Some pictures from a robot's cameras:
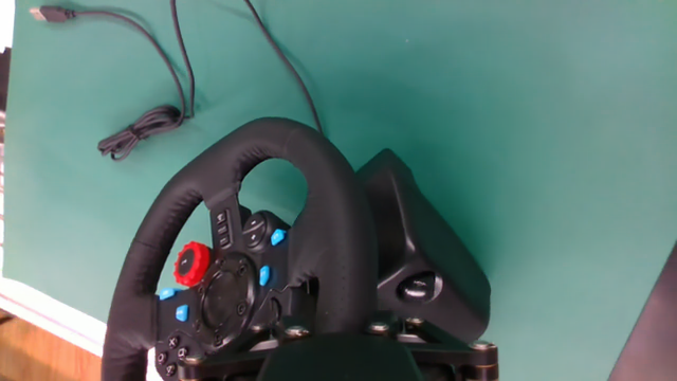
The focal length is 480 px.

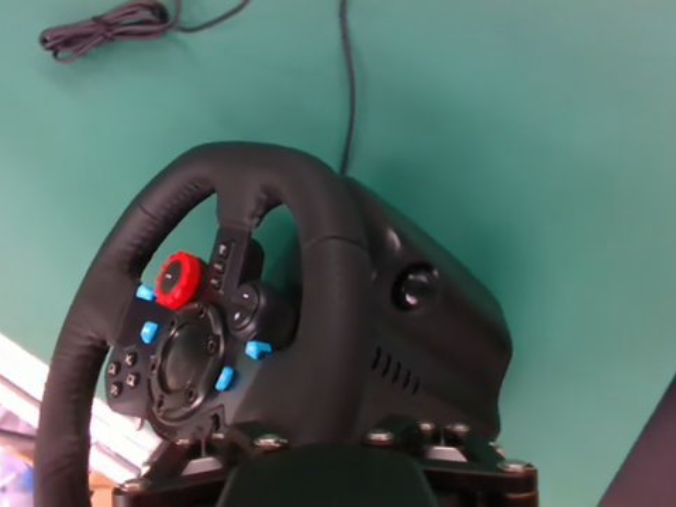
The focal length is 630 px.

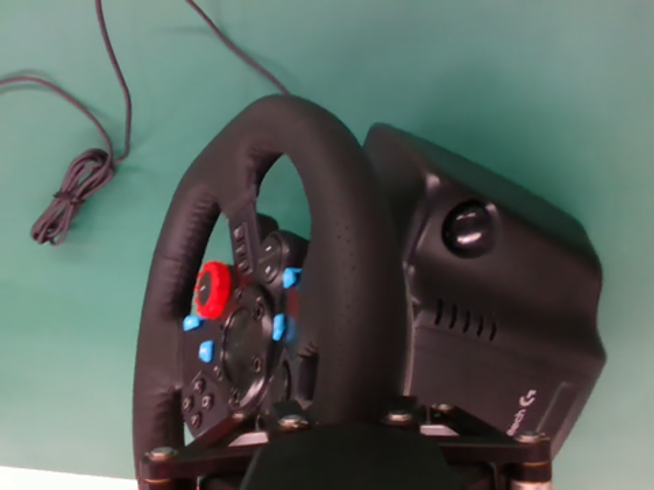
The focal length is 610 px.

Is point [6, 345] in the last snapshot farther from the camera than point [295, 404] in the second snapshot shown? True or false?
true

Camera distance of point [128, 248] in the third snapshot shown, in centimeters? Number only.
54.6

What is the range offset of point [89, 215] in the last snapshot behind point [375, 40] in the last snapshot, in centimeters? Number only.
10.1

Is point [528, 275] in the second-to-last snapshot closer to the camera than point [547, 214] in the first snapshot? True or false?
false

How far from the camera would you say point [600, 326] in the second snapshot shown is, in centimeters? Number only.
49.6

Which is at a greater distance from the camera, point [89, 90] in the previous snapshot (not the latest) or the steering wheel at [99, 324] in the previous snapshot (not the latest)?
point [89, 90] in the previous snapshot (not the latest)

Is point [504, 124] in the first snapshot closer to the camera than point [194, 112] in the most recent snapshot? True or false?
true

